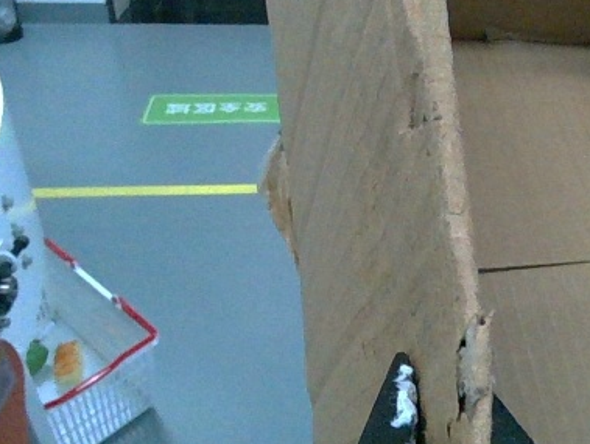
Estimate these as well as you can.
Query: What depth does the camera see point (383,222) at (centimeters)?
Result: 10.7 cm
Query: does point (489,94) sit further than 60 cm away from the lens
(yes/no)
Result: no
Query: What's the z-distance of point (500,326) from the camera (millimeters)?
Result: 274 mm
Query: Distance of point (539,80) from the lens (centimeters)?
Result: 34.5 cm
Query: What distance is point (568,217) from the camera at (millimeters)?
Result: 306 mm
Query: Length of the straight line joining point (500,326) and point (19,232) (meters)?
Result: 0.726 m
